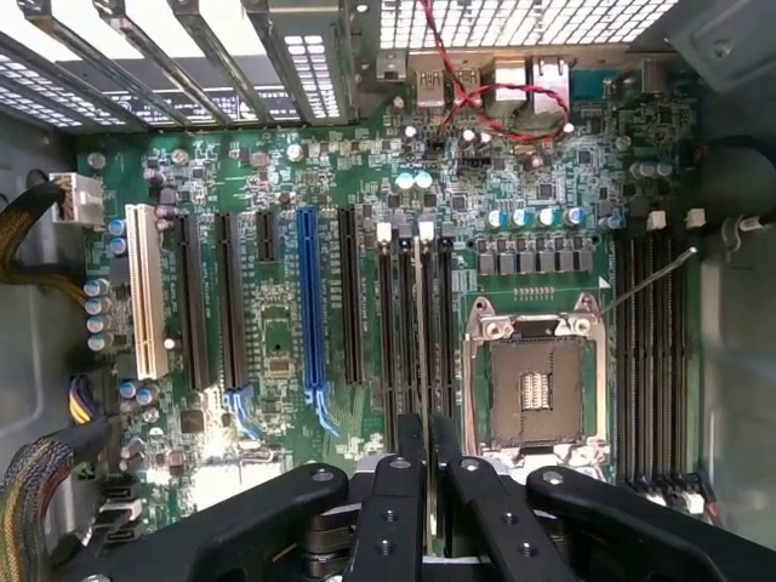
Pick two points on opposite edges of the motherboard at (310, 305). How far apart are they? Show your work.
True span ≈ 31.8 cm
Edge pixels: (89, 325), (695, 271)
Apparent span = √((695 - 89)² + (325 - 271)²) = 608 px
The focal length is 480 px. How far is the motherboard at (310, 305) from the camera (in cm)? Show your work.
Depth = focal length × true span / apparent span = 480 × 31.8 / 608 = 25.1 cm
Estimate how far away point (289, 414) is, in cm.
25.4
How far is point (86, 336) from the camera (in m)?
0.25
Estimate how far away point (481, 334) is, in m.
0.25
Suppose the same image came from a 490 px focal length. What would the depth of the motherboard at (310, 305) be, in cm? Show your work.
Depth = focal length × true span / apparent span = 490 × 31.8 / 608 = 25.6 cm
